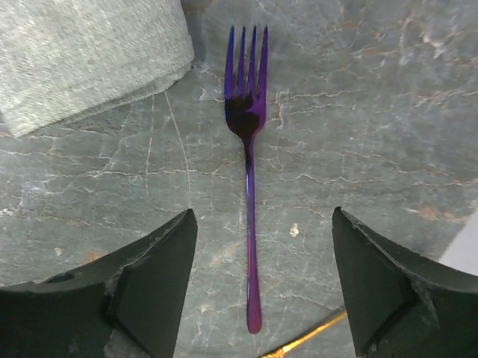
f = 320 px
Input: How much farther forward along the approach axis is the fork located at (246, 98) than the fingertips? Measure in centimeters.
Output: 6.6
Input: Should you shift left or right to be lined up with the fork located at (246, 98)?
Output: left
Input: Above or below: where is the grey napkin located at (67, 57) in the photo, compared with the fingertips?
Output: above
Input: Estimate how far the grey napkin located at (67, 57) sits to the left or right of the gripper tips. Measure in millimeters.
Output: left by 78
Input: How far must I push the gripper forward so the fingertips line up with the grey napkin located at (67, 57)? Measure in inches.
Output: 1.5
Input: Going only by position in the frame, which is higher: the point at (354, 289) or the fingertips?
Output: the fingertips
